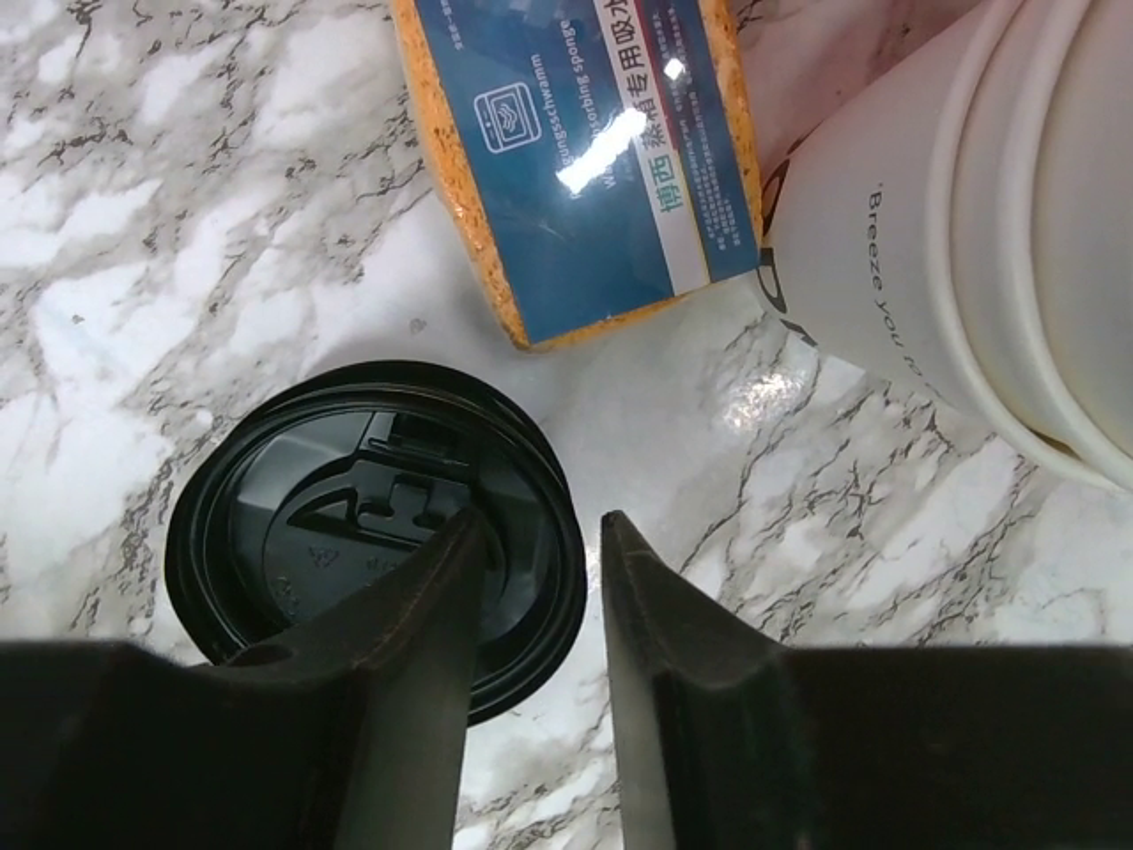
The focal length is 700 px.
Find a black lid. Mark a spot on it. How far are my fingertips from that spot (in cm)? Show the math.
Where the fingertips would meet: at (541, 521), depth ~ 14.9 cm
Black lid: at (344, 470), depth ~ 15.9 cm
Ahead = object depth - fingertip depth = 15.9 - 14.9 = 1.0 cm
Right of the fingertips ~ -4.6 cm
Down from the fingertips ~ -1.0 cm
Straight-line distance = sqrt(ahead**2 + right**2 + down**2) = sqrt(1.0**2 + (-4.6)**2 + (-1.0)**2) = 4.8 cm
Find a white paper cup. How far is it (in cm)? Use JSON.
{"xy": [1084, 190], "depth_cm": 7.0}
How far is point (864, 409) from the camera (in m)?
0.217
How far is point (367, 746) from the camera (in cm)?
5.9
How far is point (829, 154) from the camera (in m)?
0.140
